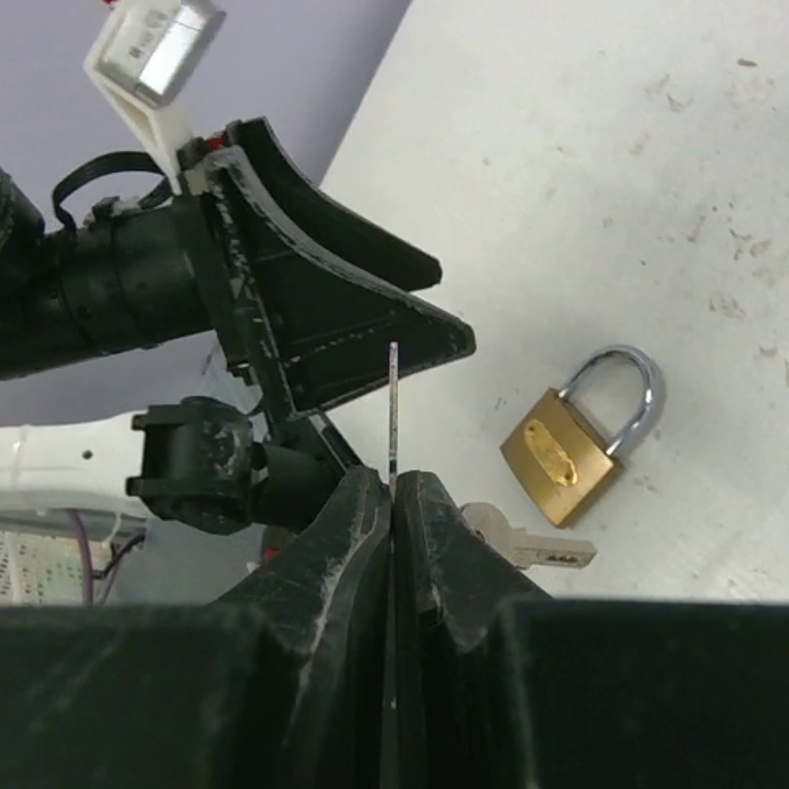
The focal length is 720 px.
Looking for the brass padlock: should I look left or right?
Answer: right
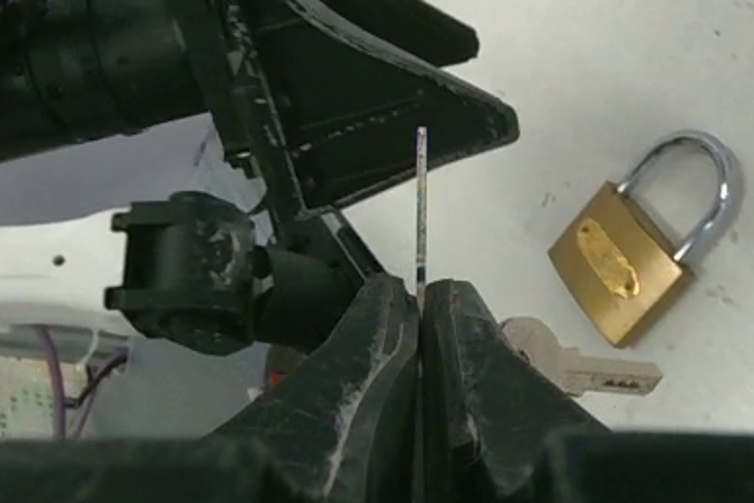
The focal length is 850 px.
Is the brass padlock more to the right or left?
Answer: right
